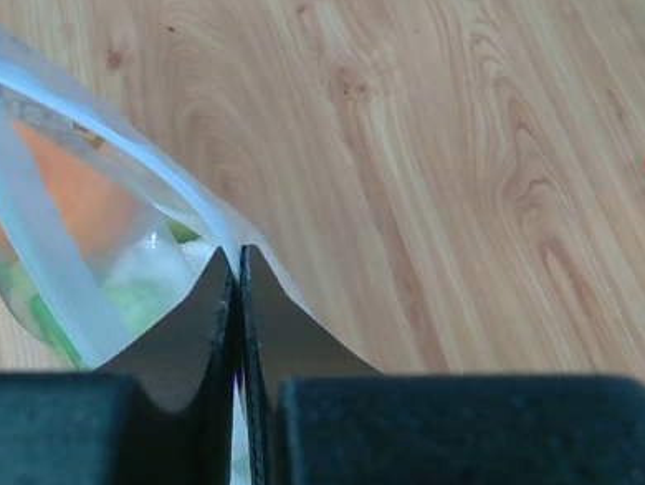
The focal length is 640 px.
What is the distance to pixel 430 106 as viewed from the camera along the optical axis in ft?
1.45

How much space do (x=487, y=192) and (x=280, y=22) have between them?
0.19 meters

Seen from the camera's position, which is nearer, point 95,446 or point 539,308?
point 95,446

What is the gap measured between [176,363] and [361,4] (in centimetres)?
42.8

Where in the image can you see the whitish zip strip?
(4, 174)

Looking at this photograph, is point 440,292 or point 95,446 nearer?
point 95,446

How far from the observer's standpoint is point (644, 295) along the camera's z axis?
415 mm

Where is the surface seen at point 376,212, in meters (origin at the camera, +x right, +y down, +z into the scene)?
(0.033, -0.020, 0.418)

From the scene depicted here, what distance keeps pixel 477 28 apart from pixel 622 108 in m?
0.11

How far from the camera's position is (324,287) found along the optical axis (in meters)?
0.40

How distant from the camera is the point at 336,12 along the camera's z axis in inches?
18.11

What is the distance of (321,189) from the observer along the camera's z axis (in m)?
0.42

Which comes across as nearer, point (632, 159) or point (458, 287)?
point (458, 287)

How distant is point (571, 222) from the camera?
16.74 inches

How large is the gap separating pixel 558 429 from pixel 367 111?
41.5 centimetres

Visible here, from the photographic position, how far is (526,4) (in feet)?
1.55

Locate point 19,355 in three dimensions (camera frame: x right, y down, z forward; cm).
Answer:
(-18.3, 6.9, 37.6)

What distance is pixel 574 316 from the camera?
0.41 m

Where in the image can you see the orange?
(62,197)
